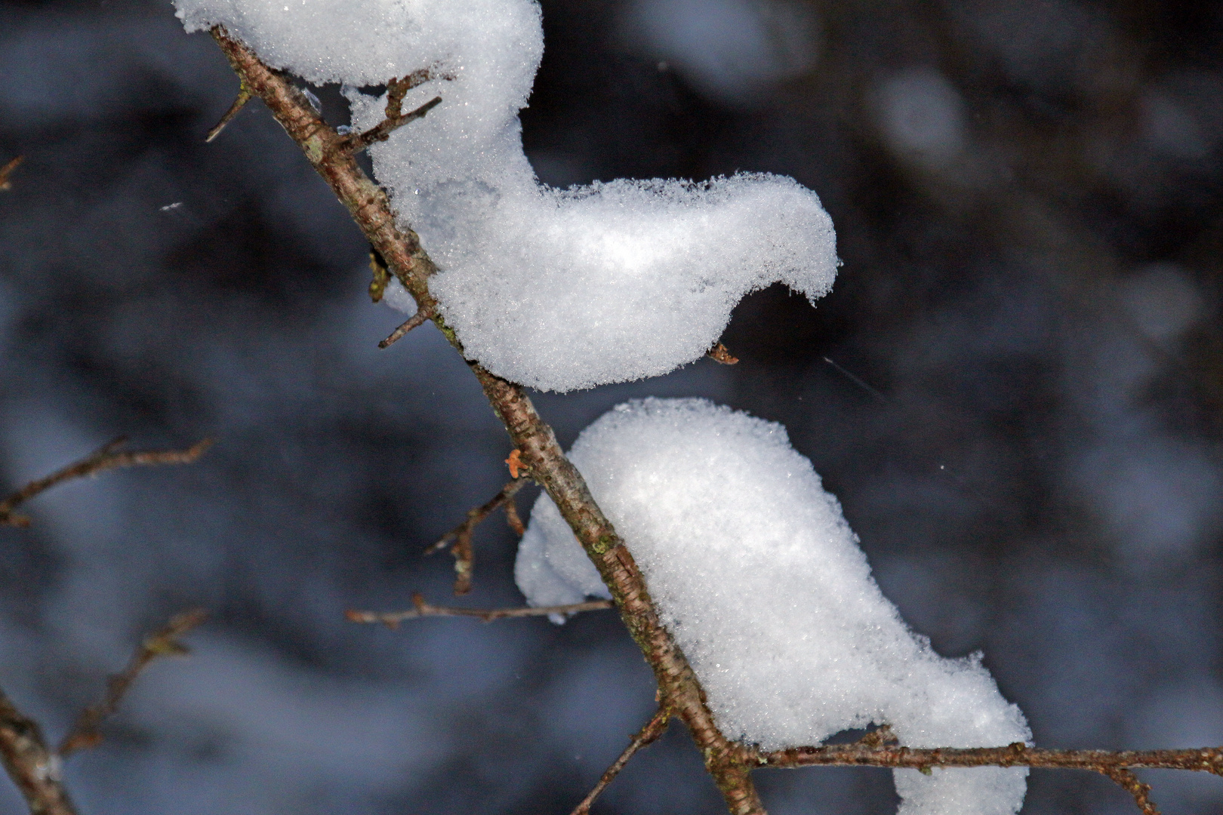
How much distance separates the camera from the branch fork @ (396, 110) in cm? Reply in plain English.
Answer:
21.3 cm.
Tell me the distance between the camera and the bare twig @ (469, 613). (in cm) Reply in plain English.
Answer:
Looks like 23.0 cm.
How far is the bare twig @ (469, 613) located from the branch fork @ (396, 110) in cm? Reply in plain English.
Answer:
About 12.3 cm apart.
